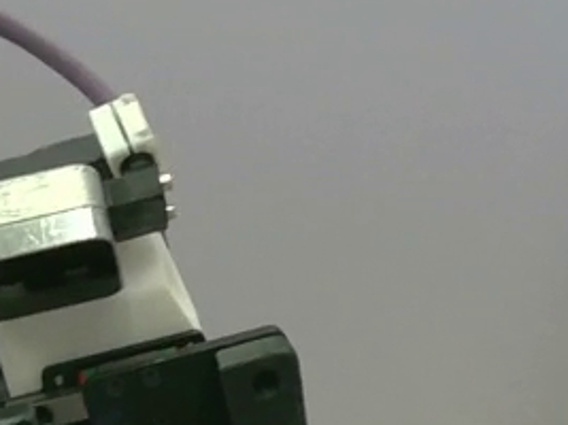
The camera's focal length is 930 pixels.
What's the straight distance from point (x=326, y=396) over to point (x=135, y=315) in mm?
474 millimetres
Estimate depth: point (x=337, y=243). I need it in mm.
691 millimetres
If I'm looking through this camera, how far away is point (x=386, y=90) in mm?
664 millimetres
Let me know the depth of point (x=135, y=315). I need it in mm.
270 millimetres
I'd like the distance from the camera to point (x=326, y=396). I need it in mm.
723 millimetres
